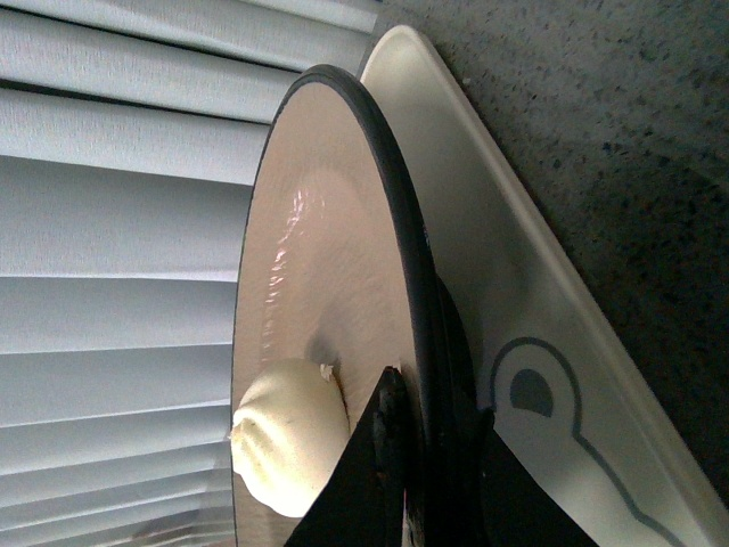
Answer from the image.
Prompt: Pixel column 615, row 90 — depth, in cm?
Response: Roughly 11 cm from the viewpoint.

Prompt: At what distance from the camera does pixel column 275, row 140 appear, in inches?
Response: Its depth is about 8 in.

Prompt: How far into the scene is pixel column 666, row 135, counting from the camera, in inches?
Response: 4 in or so.

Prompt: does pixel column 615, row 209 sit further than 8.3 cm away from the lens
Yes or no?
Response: yes

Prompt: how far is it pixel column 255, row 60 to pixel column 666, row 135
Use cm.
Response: Somewhere around 23 cm.

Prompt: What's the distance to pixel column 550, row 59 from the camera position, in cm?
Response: Depth: 14 cm.

